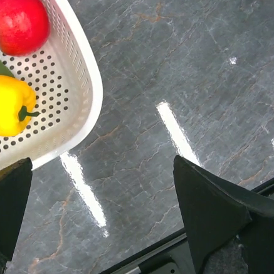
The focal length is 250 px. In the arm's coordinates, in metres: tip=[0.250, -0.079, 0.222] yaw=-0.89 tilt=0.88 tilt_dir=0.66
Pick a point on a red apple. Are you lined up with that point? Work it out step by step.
Red apple: pixel (14, 19)
Spot straight below the gripper: (99, 144)
Error right in the picture ≈ -0.095 m
Error up in the picture ≈ 0.145 m
Picture right, in the arm's axes = (cos(yaw), sin(yaw)) = (cos(-0.89), sin(-0.89)) = (0.629, -0.777)
Picture up, in the arm's axes = (-sin(yaw), cos(yaw)) = (0.777, 0.629)
Move = error right × picture right + error up × picture up = -0.095 × (0.629, -0.777) + 0.145 × (0.777, 0.629) = (0.053, 0.165) m
New position = tip + move = (0.250, -0.079) + (0.053, 0.165) = (0.303, 0.086) m
Distance to move = √(0.053² + 0.165²) = 0.173 m
Lined up (within 0.02 m)? 0.173 ≥ 0.02, so no
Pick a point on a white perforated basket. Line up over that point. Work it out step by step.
White perforated basket: pixel (68, 87)
Spot straight below the gripper: (99, 144)
Error right in the picture ≈ -0.044 m
Error up in the picture ≈ 0.082 m
Picture right, in the arm's axes = (cos(yaw), sin(yaw)) = (cos(-0.89), sin(-0.89)) = (0.629, -0.777)
Picture up, in the arm's axes = (-sin(yaw), cos(yaw)) = (0.777, 0.629)
Move = error right × picture right + error up × picture up = -0.044 × (0.629, -0.777) + 0.082 × (0.777, 0.629) = (0.036, 0.086) m
New position = tip + move = (0.250, -0.079) + (0.036, 0.086) = (0.286, 0.007) m
Distance to move = √(0.036² + 0.086²) = 0.093 m
Lined up already (within 0.02 m)? 0.093 ≥ 0.02, so no
